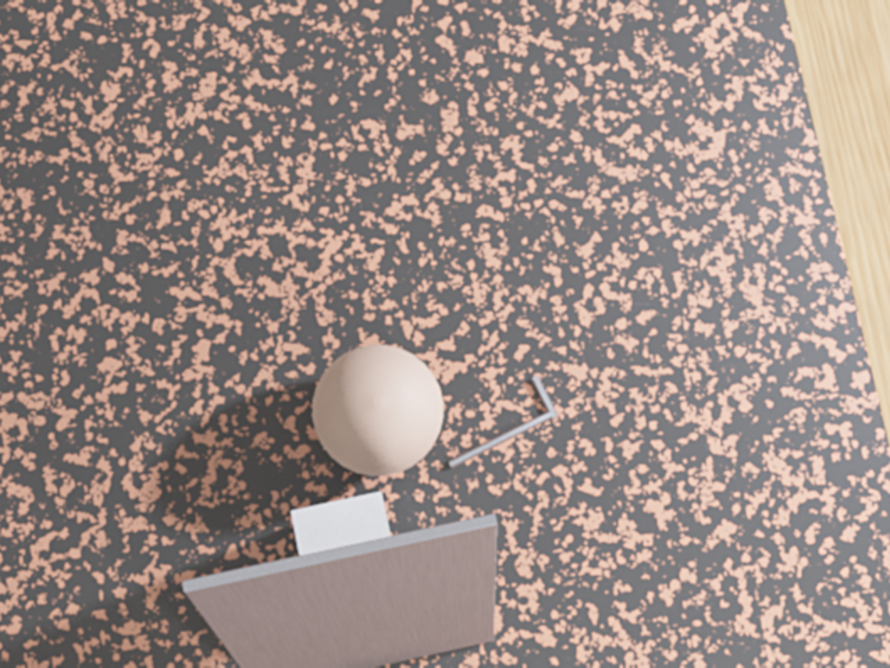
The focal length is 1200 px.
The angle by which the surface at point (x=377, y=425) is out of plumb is 70 deg.
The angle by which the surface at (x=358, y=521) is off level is 0 deg.
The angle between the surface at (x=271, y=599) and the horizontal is 71 deg.
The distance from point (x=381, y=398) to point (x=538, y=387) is 10.6 cm.
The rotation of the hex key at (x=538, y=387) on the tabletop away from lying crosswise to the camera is 27 deg.
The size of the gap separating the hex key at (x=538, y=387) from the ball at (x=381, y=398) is 2.0 cm.
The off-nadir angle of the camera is 10 deg.
